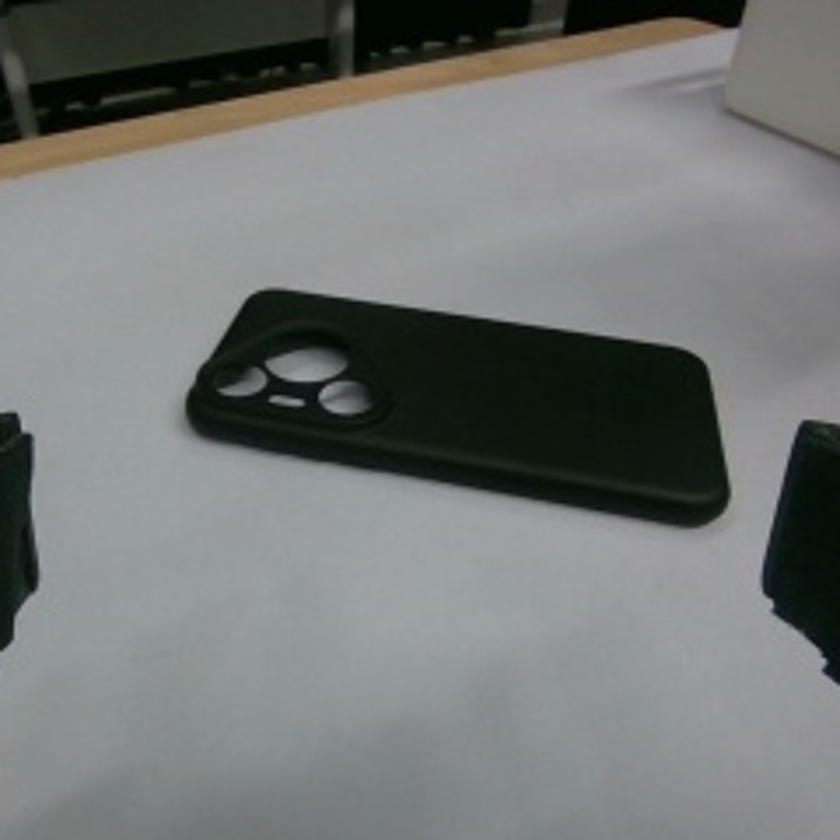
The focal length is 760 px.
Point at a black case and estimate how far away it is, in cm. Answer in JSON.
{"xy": [463, 400], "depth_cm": 24.0}
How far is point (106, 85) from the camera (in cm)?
199.3
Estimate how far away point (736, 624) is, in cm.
19.3
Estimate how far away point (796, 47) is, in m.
0.396
